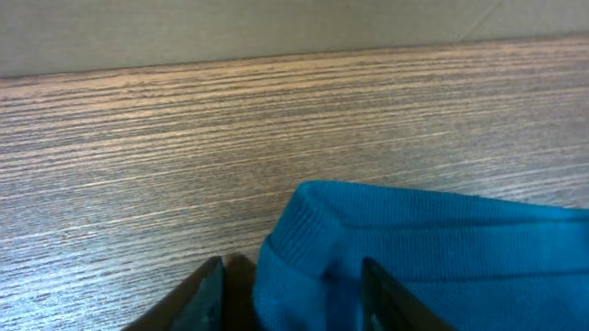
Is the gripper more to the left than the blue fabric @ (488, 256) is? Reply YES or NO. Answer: YES
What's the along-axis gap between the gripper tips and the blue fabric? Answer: Approximately 10 mm
